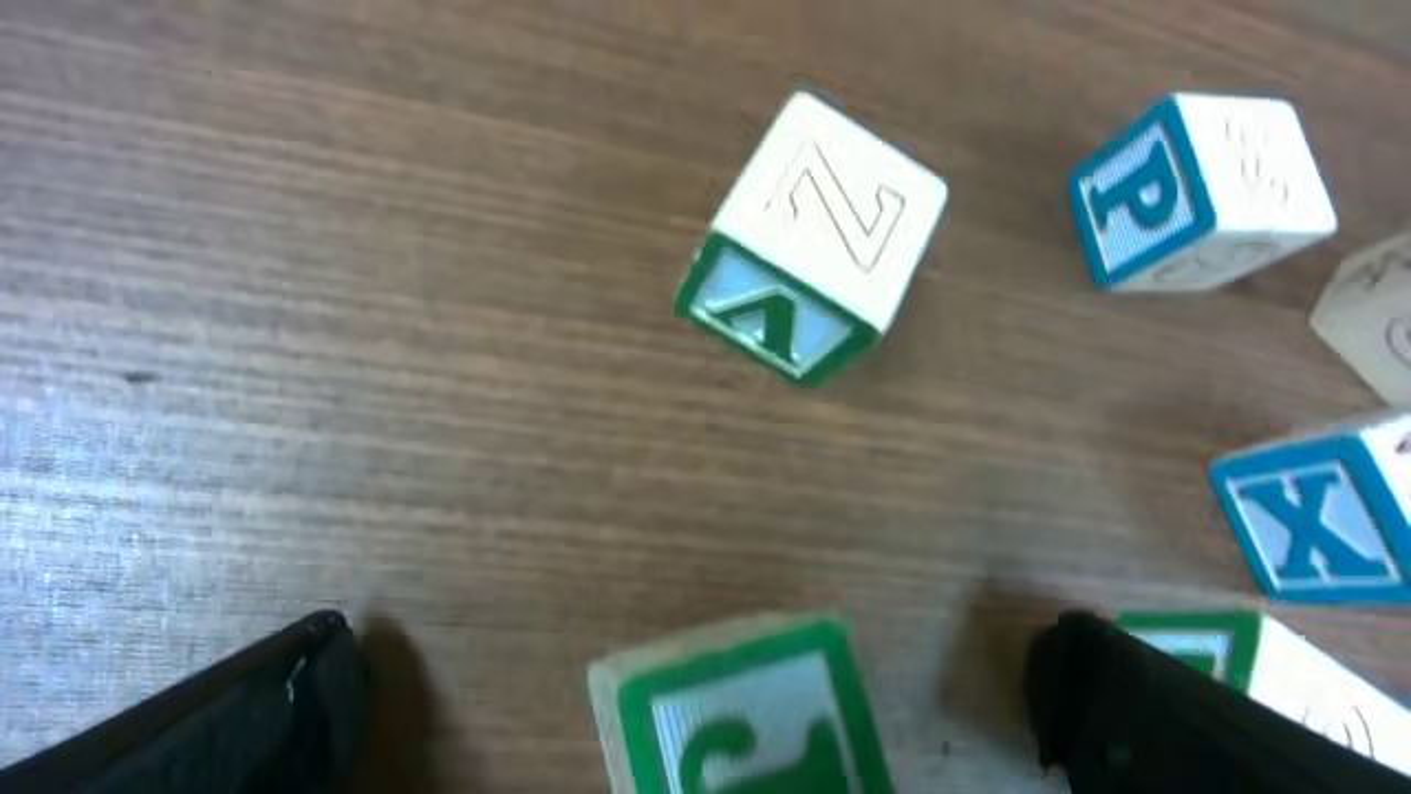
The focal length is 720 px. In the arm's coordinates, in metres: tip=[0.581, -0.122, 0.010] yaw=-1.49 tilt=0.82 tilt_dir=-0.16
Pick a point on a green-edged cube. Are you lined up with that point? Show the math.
Green-edged cube: pixel (739, 717)
Where the gripper would land if it went straight down: (699, 652)
Error right in the picture ≈ 0.002 m
Error up in the picture ≈ -0.007 m
Picture right, in the arm's axes = (cos(yaw), sin(yaw)) = (cos(-1.49), sin(-1.49)) = (0.081, -0.997)
Picture up, in the arm's axes = (-sin(yaw), cos(yaw)) = (0.997, 0.081)
Move = error right · picture right + error up · picture up = 0.002 · (0.081, -0.997) + (-0.007) · (0.997, 0.081) = (-0.007, -0.003) m
Target = tip + move = (0.581, -0.122) + (-0.007, -0.003) = (0.574, -0.125) m
Length of the move = √((-0.007)² + (-0.003)²) = 0.008 m
Lined up (within 0.02 m)? 0.008 < 0.02, so yes
